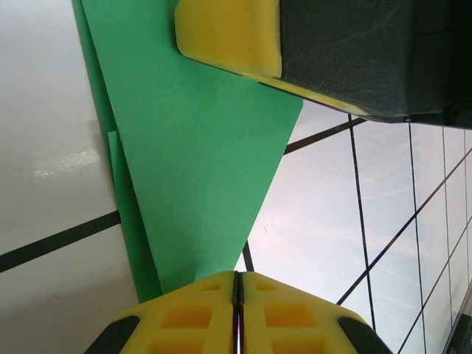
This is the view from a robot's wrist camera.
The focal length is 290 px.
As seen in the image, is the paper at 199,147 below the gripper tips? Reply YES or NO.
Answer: NO
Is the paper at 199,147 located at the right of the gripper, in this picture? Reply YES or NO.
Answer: NO
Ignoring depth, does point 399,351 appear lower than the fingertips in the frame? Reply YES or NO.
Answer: YES
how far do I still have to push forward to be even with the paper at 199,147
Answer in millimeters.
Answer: About 27mm
